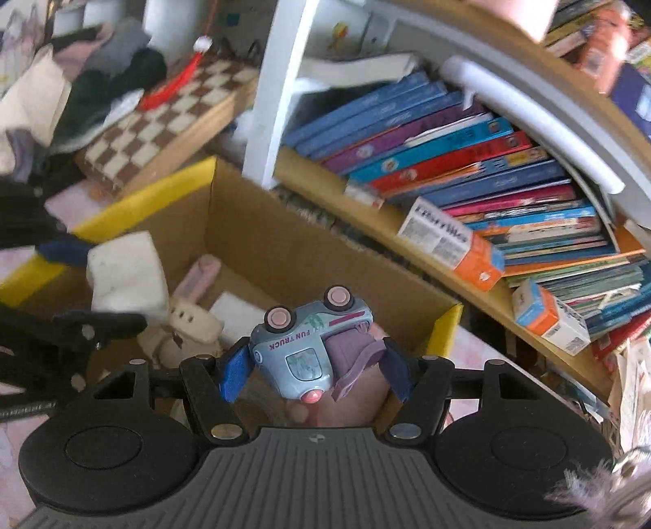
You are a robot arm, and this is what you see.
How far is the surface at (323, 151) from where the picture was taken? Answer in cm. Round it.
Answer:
42 cm or so.
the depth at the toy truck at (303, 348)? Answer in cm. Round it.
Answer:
12 cm or so.
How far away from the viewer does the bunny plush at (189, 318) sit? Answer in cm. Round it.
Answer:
Somewhere near 17 cm.
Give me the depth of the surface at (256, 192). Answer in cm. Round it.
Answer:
I'd estimate 24 cm.
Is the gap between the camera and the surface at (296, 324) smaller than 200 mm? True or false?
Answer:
true
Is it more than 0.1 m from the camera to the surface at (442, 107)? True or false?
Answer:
true
